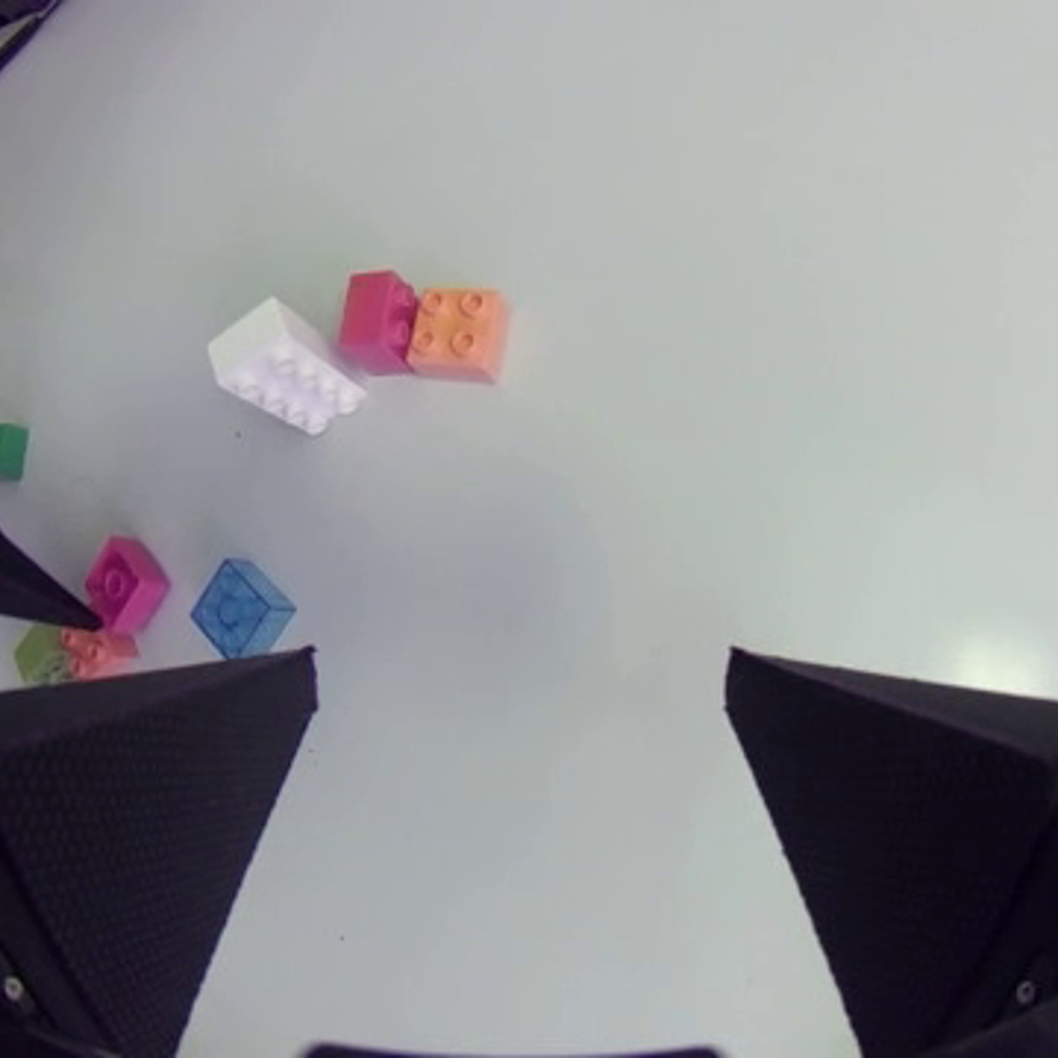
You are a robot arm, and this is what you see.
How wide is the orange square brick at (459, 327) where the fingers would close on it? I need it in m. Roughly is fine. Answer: 0.03 m.
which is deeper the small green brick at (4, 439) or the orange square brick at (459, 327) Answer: The small green brick.
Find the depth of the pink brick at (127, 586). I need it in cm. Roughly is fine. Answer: 25 cm.
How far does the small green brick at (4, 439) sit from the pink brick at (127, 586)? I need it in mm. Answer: 158 mm.
